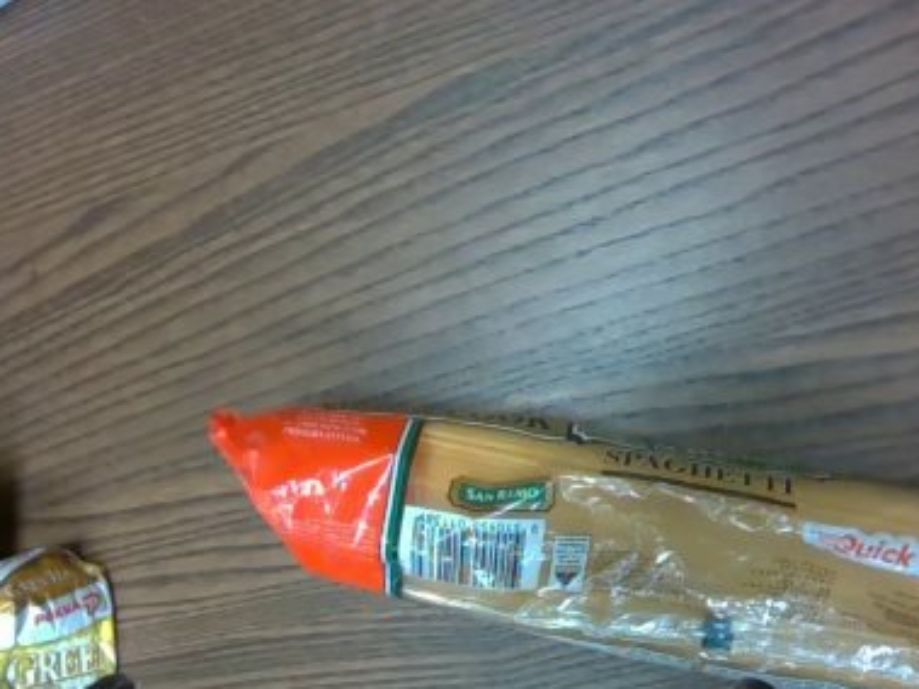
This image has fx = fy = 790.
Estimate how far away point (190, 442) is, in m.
0.325
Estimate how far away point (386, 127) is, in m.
0.296
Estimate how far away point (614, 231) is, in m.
0.277
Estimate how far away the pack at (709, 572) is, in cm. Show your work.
True span ≈ 6.4 cm
Edge pixels: (695, 664), (727, 465)
Span in the image = √((727 - 695)² + (664 - 465)²) = 202 px
Distance from the camera = focal length · true span / span in the image = 790 · 6.4 / 202 = 25.0 cm
